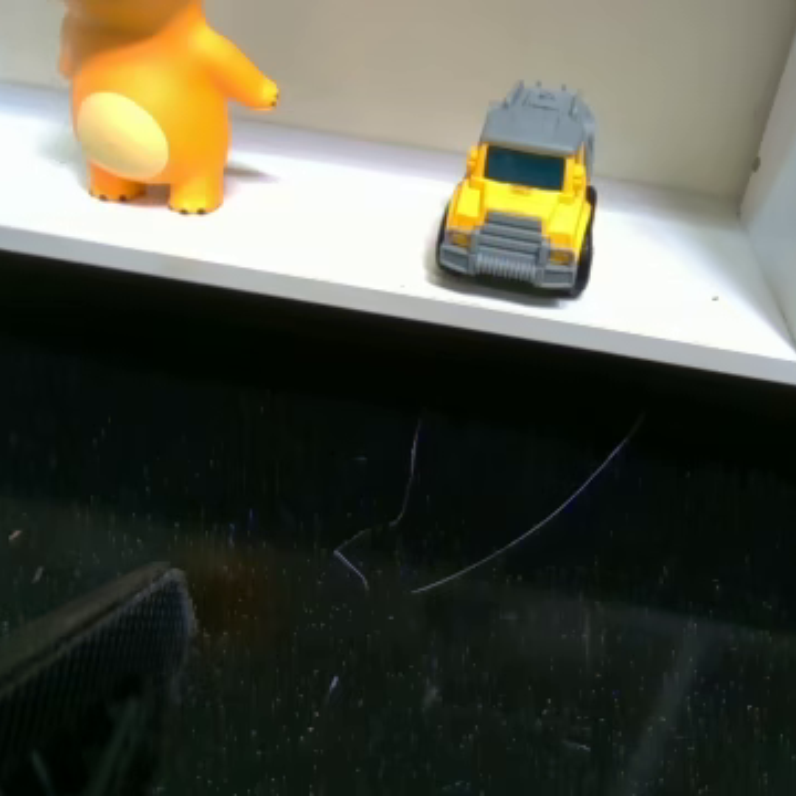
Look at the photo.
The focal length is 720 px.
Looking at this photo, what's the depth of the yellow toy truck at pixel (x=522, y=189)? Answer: About 28.5 cm.
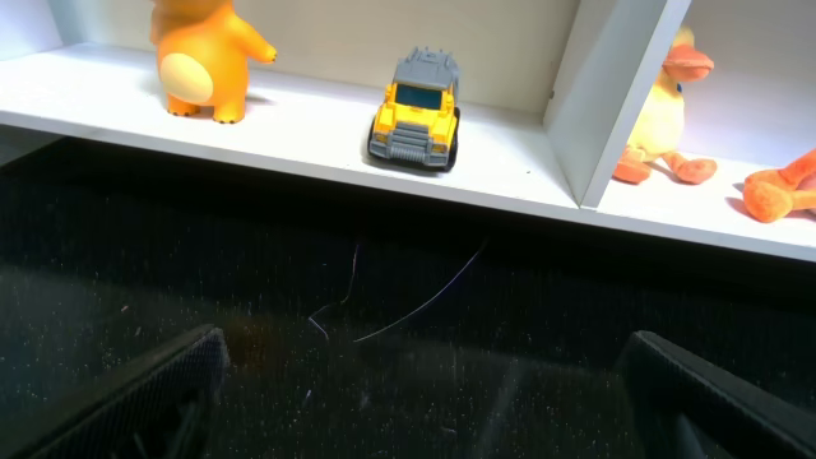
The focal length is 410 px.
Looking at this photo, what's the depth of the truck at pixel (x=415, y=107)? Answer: About 28.6 cm.
